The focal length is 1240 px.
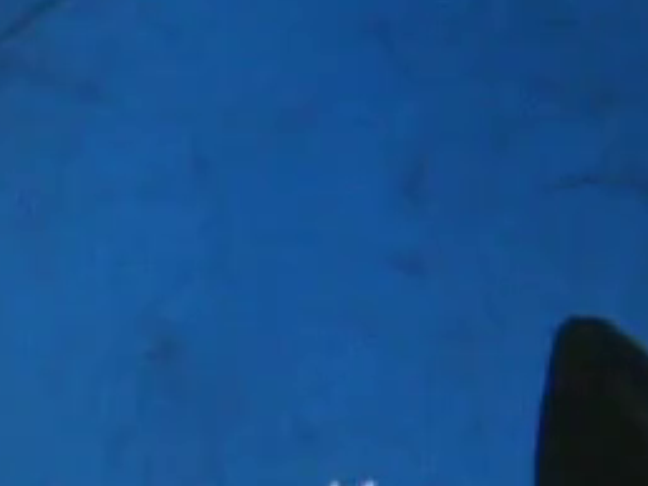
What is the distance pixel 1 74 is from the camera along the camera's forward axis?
0.169 metres

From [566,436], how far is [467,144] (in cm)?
6.2

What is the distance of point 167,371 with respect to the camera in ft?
0.606

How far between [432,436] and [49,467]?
0.189ft

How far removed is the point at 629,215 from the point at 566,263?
0.011 m

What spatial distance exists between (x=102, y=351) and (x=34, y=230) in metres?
0.021

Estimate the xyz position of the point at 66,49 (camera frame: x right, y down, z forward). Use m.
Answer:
(-0.035, -0.026, 0.167)

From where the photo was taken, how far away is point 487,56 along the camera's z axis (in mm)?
164

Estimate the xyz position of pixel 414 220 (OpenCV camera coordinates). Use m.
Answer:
(0.013, -0.003, 0.174)

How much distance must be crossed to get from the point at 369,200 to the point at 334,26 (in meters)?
0.025

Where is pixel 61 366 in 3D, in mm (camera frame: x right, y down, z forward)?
(-39, 18, 185)

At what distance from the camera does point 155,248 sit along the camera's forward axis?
6.99 inches

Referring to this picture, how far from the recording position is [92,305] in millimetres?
181

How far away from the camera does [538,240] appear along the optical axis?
0.174 metres

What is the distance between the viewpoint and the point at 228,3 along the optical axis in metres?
0.163

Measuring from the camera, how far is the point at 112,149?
0.565 feet

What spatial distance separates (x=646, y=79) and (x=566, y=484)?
0.068 metres

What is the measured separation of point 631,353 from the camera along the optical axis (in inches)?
4.41
